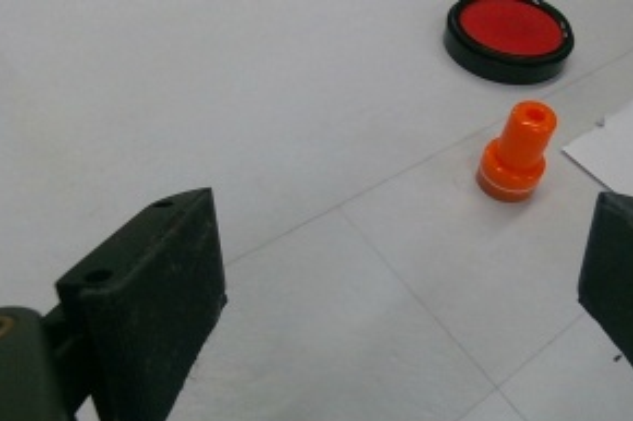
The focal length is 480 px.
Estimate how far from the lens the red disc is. The z-distance from the camera to the red disc is 25.1 cm.
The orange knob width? The real-world width of the orange knob is close to 2.2 cm.
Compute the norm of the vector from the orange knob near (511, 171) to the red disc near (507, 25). The real-world distance between the orange knob near (511, 171) and the red disc near (507, 25) is approximately 10.9 cm.
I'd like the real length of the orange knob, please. The actual length of the orange knob is close to 4.0 cm.
